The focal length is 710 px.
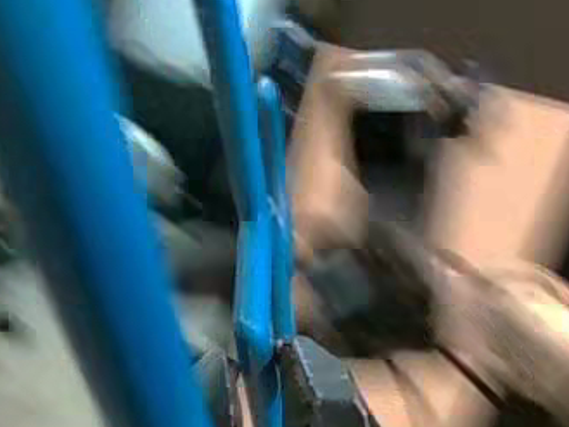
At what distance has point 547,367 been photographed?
1.083 ft

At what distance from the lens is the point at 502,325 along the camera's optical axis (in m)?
0.337

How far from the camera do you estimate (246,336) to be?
0.351ft

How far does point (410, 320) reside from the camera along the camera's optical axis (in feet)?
1.112

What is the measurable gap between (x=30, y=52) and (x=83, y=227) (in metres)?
0.013

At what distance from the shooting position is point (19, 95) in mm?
49

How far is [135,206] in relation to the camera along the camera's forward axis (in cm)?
5.3

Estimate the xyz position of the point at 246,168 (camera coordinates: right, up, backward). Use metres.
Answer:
(-0.006, 0.007, -0.116)

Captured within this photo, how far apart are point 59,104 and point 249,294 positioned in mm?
66

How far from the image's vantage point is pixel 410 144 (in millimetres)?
334

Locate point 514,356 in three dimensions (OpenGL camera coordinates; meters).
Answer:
(0.107, -0.067, -0.337)

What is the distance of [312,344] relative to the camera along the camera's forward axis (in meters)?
0.102

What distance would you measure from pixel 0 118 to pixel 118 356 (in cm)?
2.0
